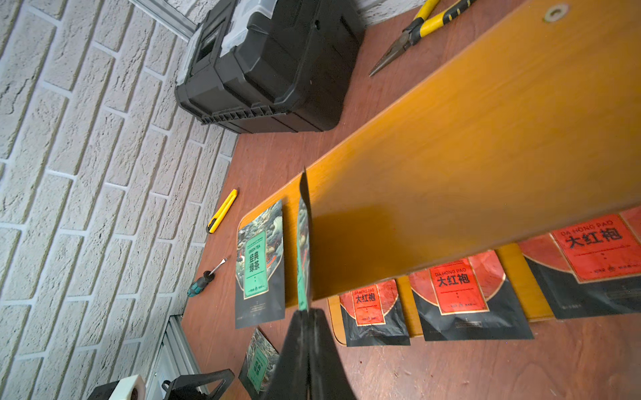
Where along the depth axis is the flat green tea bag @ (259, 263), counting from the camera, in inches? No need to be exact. 8
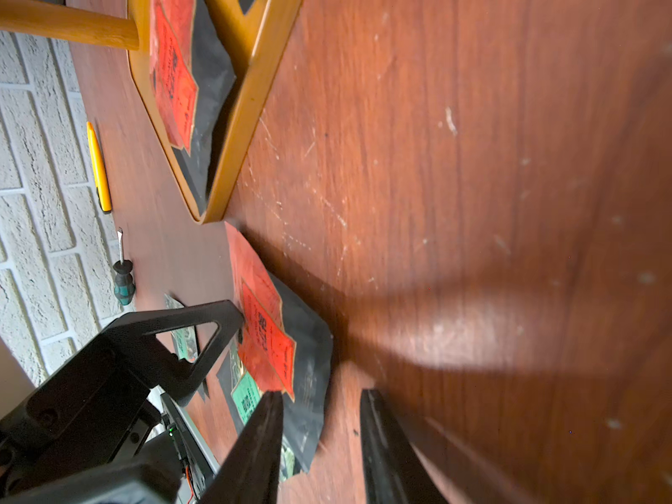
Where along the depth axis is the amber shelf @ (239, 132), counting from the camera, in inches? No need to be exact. 4
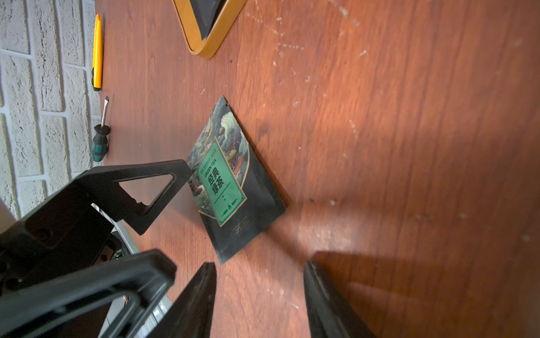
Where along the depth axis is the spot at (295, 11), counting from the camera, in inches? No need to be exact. 4
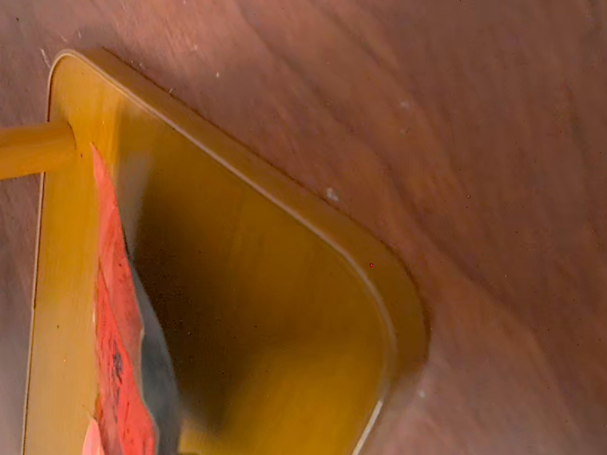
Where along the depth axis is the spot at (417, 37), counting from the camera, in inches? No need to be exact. 4
